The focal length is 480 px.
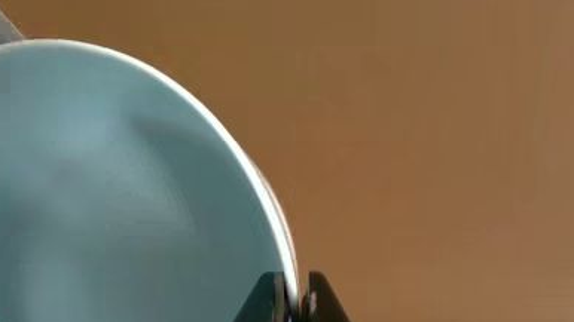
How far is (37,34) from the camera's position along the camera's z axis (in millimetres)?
396

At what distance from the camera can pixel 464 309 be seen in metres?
0.802

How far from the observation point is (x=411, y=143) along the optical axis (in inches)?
19.92

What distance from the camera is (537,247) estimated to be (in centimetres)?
66.5

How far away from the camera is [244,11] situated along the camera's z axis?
1.250ft

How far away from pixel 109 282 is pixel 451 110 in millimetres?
413

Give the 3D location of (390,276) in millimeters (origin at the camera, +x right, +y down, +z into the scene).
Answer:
(153, 170, 722)

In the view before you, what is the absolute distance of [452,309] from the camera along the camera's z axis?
0.803 m

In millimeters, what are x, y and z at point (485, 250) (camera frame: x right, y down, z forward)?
(275, 123, 670)

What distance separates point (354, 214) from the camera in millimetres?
605

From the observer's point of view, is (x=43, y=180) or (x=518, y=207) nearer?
(x=43, y=180)

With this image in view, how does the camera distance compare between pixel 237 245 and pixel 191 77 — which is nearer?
pixel 237 245

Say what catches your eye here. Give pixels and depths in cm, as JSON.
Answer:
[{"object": "light blue bowl", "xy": [43, 226], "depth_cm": 12.2}]

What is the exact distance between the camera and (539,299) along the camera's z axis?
775 millimetres

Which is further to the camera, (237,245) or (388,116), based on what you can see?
(388,116)

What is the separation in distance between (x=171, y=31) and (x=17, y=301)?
30.8 centimetres

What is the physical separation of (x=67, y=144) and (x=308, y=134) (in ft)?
1.267

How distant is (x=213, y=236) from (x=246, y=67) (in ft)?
1.060
